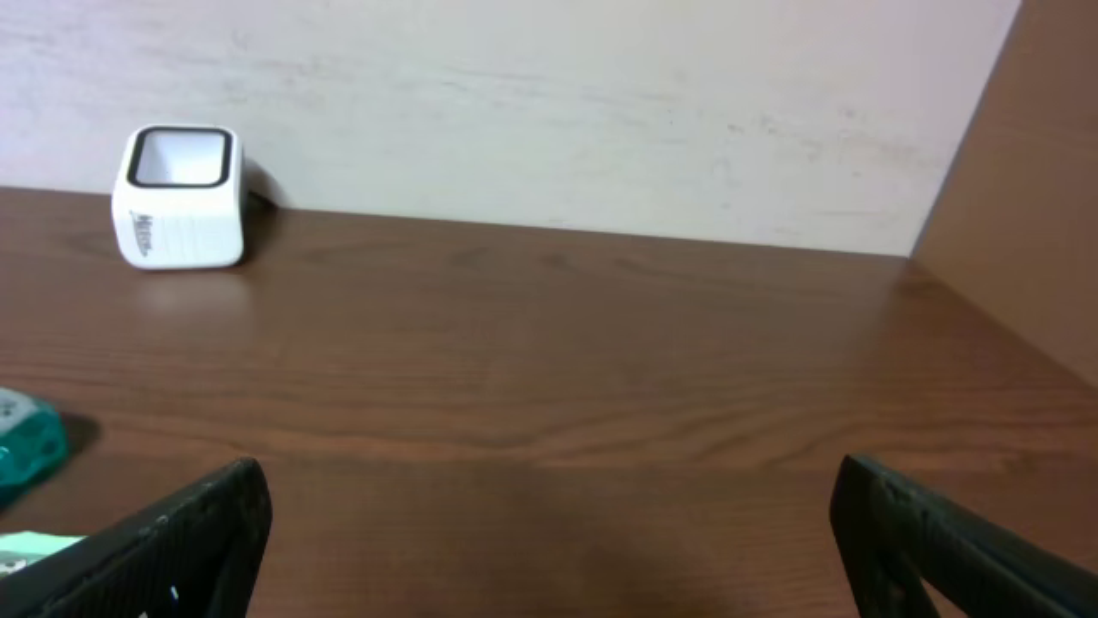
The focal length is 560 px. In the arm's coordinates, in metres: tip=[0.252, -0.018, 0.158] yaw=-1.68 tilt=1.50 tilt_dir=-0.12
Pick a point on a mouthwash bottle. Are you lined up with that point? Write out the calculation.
Mouthwash bottle: pixel (26, 435)
Where the gripper would land if lowered vertically: below the picture
Offset right in the picture ~ -0.234 m
Offset up in the picture ~ 0.130 m
Picture right, in the arm's axes = (cos(yaw), sin(yaw)) = (cos(-1.68), sin(-1.68)) = (-0.109, -0.994)
Picture up, in the arm's axes = (-sin(yaw), cos(yaw)) = (0.994, -0.109)
Move = offset right * picture right + offset up * picture up = -0.234 * (-0.109, -0.994) + 0.130 * (0.994, -0.109) = (0.155, 0.218) m
New position = tip + move = (0.252, -0.018) + (0.155, 0.218) = (0.407, 0.200) m
Distance to move = sqrt(0.155**2 + 0.218**2) = 0.267 m
Lined up (within 0.02 m)? 0.267 >= 0.02, so no
